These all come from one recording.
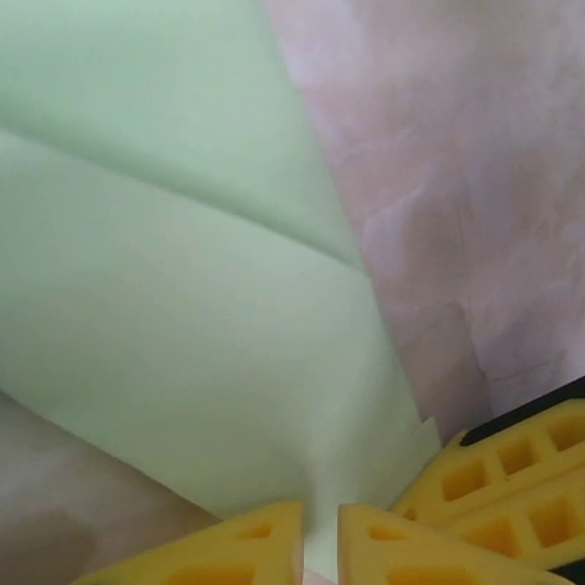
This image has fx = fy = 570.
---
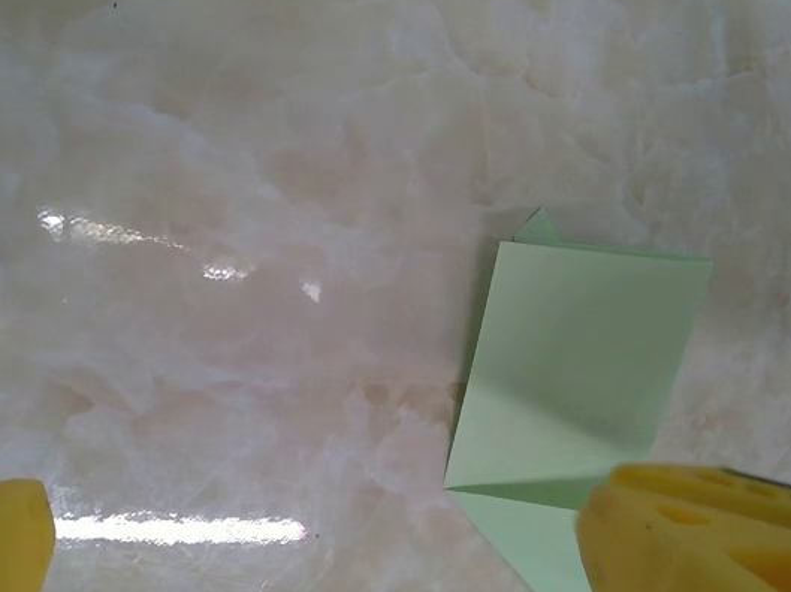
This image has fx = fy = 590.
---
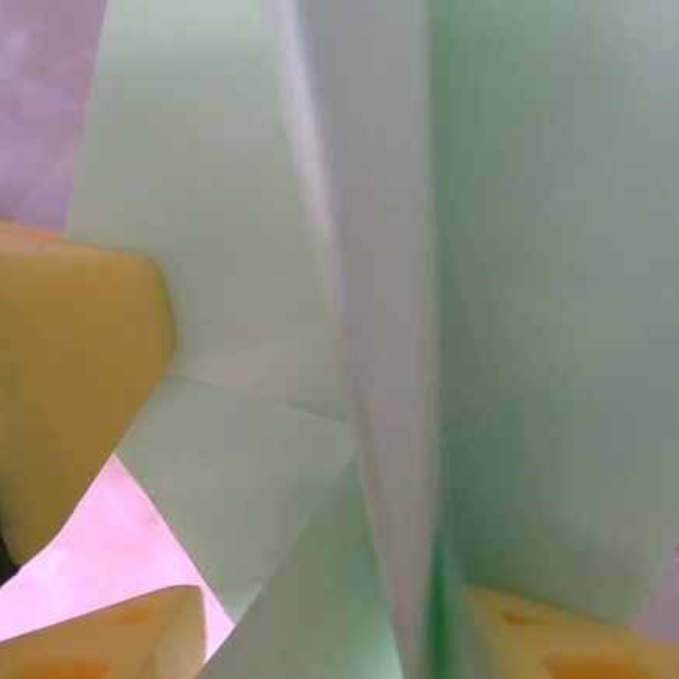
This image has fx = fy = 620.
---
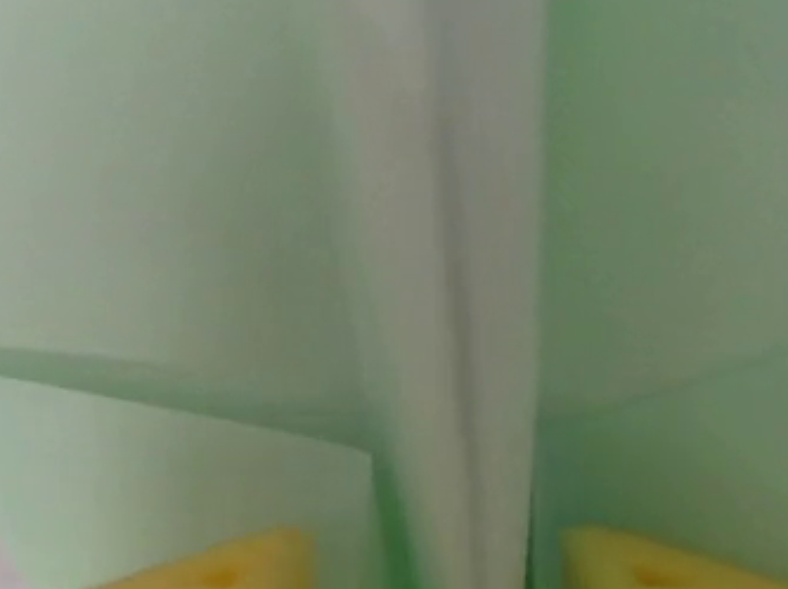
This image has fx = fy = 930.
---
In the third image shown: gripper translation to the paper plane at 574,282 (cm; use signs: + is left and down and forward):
(-3.5, -4.8, +1.5)
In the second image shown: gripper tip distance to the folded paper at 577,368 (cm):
14.7
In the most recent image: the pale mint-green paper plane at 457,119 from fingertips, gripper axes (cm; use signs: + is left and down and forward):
(-0.2, -4.1, +1.9)
